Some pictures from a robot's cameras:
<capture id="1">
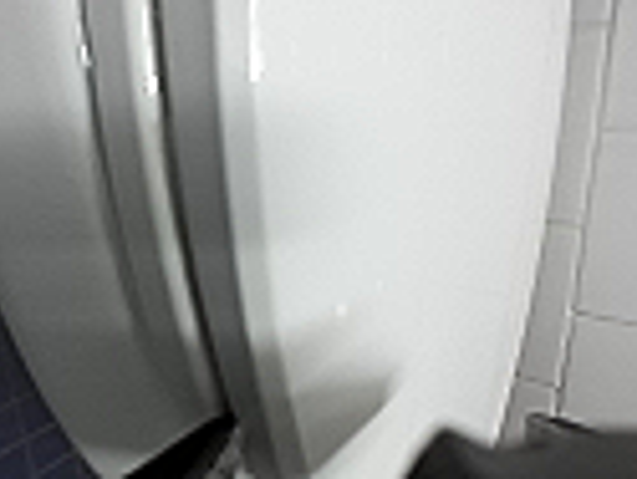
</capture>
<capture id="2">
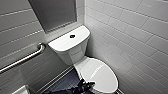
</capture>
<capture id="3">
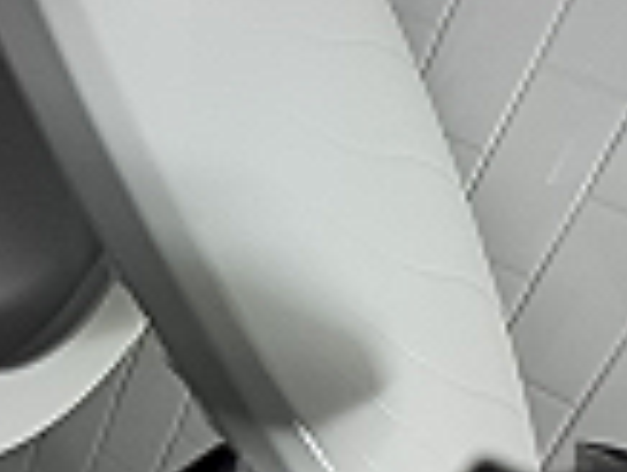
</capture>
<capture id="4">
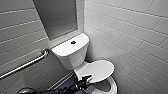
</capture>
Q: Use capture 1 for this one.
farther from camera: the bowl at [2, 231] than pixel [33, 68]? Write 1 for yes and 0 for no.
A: 1
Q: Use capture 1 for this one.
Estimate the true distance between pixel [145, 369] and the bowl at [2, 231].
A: Roughly 5.5 centimetres in a straight line.
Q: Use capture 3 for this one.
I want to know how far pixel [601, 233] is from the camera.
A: The depth is 40.4 centimetres.
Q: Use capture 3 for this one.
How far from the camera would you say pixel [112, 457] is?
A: Estimated at 53.9 centimetres.
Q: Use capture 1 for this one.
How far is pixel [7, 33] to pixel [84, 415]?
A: Somewhere around 11.4 centimetres.
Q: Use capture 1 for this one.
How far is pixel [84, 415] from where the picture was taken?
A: It's roughly 14.4 centimetres from the lens.
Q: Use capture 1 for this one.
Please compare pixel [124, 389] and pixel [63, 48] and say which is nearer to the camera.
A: The nearer one is pixel [63, 48].
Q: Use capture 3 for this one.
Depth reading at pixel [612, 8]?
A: It's about 39.9 centimetres away.
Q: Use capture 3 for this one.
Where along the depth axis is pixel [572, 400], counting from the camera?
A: 41.0 centimetres, roughly.
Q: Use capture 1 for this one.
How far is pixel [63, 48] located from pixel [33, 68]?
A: approx 1.0 centimetres
